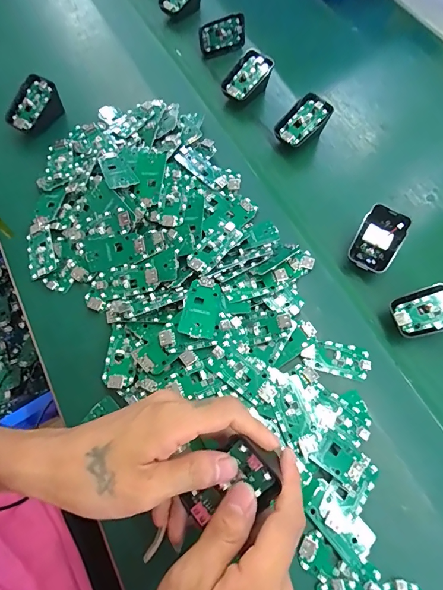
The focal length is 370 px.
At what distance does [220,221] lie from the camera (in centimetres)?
38.6

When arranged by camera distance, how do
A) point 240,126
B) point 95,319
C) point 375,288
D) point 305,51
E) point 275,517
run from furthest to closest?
point 305,51 > point 240,126 > point 375,288 > point 95,319 > point 275,517

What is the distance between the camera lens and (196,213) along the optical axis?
387 millimetres

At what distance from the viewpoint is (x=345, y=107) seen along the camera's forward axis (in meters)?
0.502

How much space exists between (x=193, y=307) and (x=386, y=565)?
0.260 m

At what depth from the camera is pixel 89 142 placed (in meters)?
0.439

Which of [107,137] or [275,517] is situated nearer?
[275,517]

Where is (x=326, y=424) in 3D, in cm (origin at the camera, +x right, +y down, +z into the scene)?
(8.7, 10.8, 30.5)

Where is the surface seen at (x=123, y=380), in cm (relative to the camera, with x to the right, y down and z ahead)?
(-8.9, 7.7, 33.2)

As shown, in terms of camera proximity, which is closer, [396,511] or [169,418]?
[169,418]

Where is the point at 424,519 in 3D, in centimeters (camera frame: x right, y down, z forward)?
(16.9, 18.6, 30.3)

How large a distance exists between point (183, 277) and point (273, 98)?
0.309m

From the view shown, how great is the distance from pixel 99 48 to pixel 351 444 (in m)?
0.611

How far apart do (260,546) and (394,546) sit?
0.160 metres

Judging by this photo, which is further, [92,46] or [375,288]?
[92,46]

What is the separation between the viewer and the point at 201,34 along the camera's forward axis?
51.4cm

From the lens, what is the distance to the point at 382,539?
295 mm

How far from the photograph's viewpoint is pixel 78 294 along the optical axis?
375mm

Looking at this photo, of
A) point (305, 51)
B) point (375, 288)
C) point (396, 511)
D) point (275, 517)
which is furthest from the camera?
point (305, 51)

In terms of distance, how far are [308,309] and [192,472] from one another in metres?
0.203

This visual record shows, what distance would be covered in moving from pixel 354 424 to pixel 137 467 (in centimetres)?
19.9

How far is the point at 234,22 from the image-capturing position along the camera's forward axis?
0.524m

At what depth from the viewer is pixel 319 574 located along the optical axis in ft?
0.937
